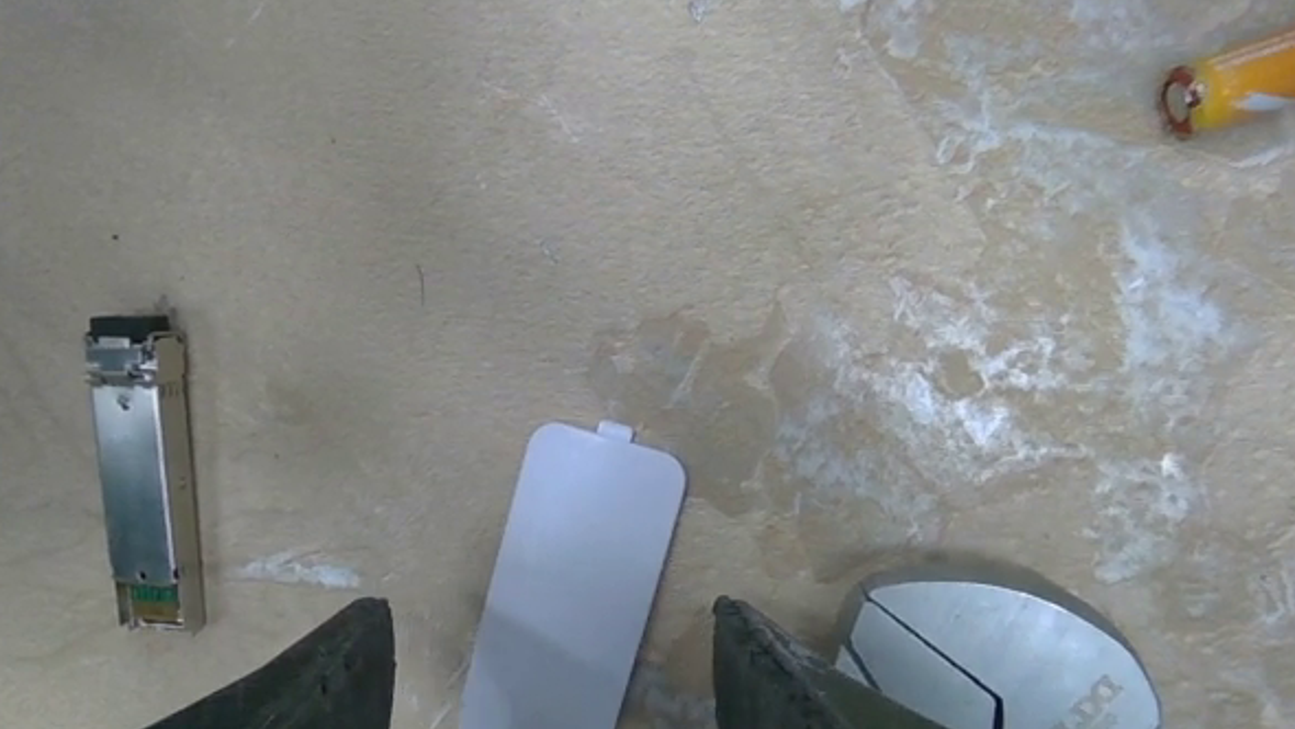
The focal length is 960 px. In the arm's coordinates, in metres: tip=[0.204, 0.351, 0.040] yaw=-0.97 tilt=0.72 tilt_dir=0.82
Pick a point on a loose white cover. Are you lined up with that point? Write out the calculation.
Loose white cover: at (576, 598)
Where the gripper would land, going straight down: (571, 597)
Error right in the image ≈ 0.001 m
Error up in the image ≈ -0.001 m
Image right, in the arm's axes = (cos(yaw), sin(yaw)) = (cos(-0.97), sin(-0.97)) = (0.565, -0.825)
Image up, in the arm's axes = (-sin(yaw), cos(yaw)) = (0.825, 0.565)
Move = error right × image right + error up × image up = 0.001 × (0.565, -0.825) + (-0.001) × (0.825, 0.565) = (0.000, -0.001) m
Goal = tip + move = (0.204, 0.351) + (0.000, -0.001) = (0.204, 0.350) m
Length of the move = √(0.000² + (-0.001)²) = 0.001 m
Lined up (within 0.02 m)? 0.001 < 0.02, so yes
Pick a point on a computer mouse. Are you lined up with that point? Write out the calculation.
Computer mouse: at (999, 675)
Where the gripper would land, going straight down: (571, 597)
Error right in the image ≈ 0.068 m
Error up in the image ≈ -0.007 m
Image right, in the arm's axes = (cos(yaw), sin(yaw)) = (cos(-0.97), sin(-0.97)) = (0.565, -0.825)
Image up, in the arm's axes = (-sin(yaw), cos(yaw)) = (0.825, 0.565)
Move = error right × image right + error up × image up = 0.068 × (0.565, -0.825) + (-0.007) × (0.825, 0.565) = (0.033, -0.060) m
Goal = tip + move = (0.204, 0.351) + (0.033, -0.060) = (0.237, 0.291) m
Length of the move = √(0.033² + (-0.060)²) = 0.068 m
Lined up (within 0.02 m)? 0.068 ≥ 0.02, so no
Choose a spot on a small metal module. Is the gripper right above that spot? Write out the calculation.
Small metal module: at (141, 470)
Where the gripper would land, going straight down: (571, 597)
Error right in the image ≈ -0.076 m
Error up in the image ≈ 0.020 m
Image right, in the arm's axes = (cos(yaw), sin(yaw)) = (cos(-0.97), sin(-0.97)) = (0.565, -0.825)
Image up, in the arm's axes = (-sin(yaw), cos(yaw)) = (0.825, 0.565)
Move = error right × image right + error up × image up = -0.076 × (0.565, -0.825) + 0.020 × (0.825, 0.565) = (-0.026, 0.074) m
Goal = tip + move = (0.204, 0.351) + (-0.026, 0.074) = (0.178, 0.425) m
Length of the move = √((-0.026)² + 0.074²) = 0.078 m
Lined up (within 0.02 m)? 0.078 ≥ 0.02, so no
